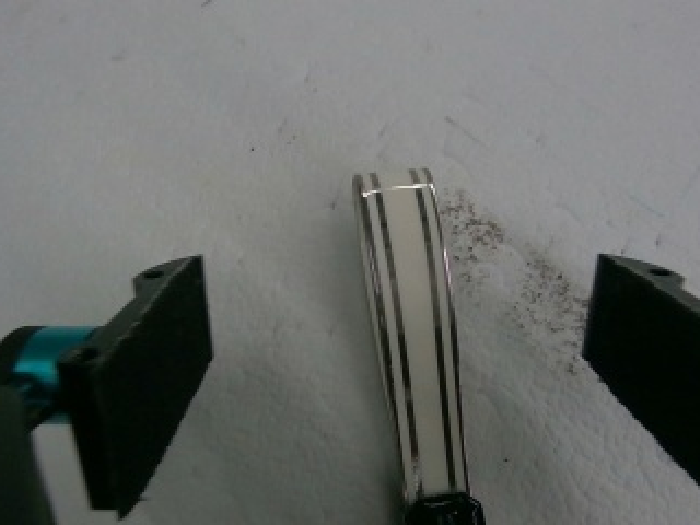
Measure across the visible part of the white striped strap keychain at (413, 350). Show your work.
Physical size ≈ 1.6 cm
Edges: (381, 355), (455, 344)
Size in the image = √((455 − 381)² + (355 − 344)²) = 75 px
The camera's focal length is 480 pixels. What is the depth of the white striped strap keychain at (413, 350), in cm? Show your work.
Distance from the camera = focal length × physical size ÷ size in the image = 480 × 1.6 ÷ 75 = 10.2 cm
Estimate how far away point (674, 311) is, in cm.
7.3
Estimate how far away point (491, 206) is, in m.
0.127
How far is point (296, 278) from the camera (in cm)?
11.8
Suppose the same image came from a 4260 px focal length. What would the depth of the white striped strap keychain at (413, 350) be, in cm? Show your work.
Distance from the camera = focal length × physical size ÷ size in the image = 4260 × 1.6 ÷ 75 = 90.9 cm
